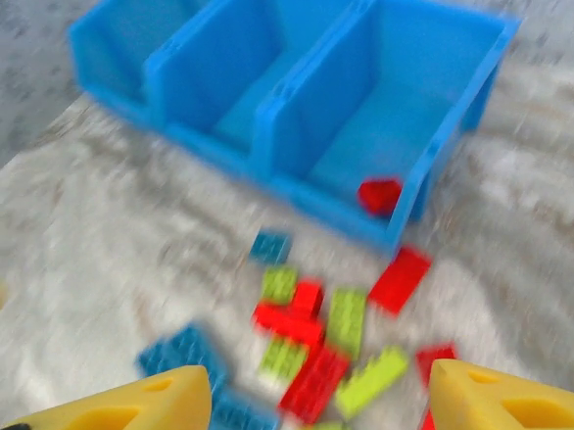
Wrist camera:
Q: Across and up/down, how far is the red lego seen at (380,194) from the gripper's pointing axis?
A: 6.6 centimeters to the right; 5.5 centimeters down.
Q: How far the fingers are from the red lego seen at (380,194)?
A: Roughly 30.9 centimeters.
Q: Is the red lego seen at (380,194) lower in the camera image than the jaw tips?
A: No.
